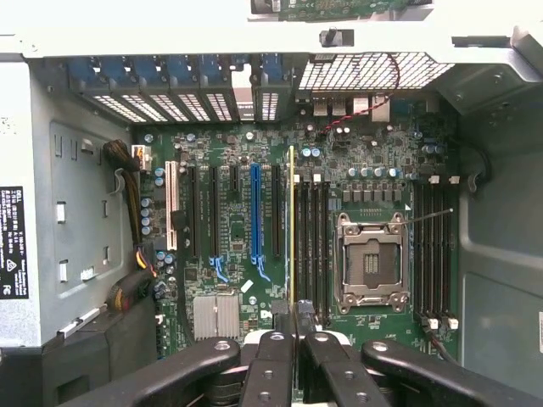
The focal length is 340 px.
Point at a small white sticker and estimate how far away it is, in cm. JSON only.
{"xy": [249, 283], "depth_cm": 34.0}
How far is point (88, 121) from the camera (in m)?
0.252
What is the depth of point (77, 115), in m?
0.236
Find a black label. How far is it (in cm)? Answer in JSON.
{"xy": [13, 275], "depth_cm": 19.0}
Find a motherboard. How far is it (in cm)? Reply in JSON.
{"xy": [336, 218], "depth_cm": 34.1}
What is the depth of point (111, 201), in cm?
29.0
